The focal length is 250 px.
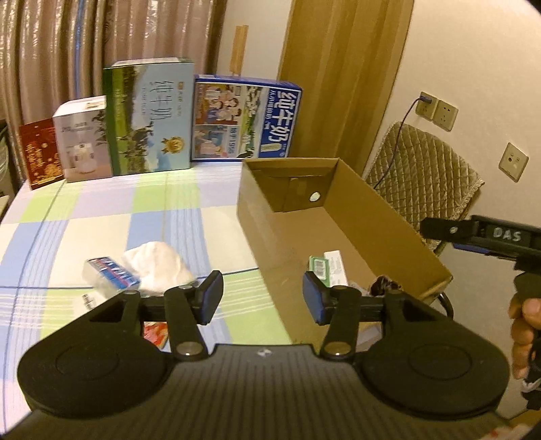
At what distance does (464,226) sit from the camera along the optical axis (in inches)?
5.84

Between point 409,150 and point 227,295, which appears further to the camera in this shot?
point 409,150

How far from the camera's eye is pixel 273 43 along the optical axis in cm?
65.8

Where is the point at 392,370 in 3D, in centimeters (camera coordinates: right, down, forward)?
(3.1, 3.8, 4.7)

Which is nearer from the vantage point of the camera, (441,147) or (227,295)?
(227,295)

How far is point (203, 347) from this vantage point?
0.06 metres

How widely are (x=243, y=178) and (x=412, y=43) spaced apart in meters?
0.88

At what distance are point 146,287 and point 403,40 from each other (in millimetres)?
1115

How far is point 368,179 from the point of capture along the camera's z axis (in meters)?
0.95

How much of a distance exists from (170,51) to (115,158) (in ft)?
3.30

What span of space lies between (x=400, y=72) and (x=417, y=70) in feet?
0.29

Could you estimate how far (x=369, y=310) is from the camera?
89 mm

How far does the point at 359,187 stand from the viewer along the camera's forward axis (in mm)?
462

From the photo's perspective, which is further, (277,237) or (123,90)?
(123,90)

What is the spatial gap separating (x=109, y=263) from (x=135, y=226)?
4.96 inches

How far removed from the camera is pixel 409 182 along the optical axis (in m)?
0.78

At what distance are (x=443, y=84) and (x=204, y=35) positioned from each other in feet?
3.96

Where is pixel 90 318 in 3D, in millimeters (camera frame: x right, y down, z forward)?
(-61, 36, 68)

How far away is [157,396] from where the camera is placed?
1.60 inches

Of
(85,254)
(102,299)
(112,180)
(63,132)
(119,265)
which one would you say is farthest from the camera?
(112,180)

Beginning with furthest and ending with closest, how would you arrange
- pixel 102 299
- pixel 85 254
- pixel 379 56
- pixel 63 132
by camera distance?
pixel 379 56 > pixel 63 132 > pixel 85 254 > pixel 102 299

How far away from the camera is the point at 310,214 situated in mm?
560

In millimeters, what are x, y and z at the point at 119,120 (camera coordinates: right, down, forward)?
(-322, -210, 468)
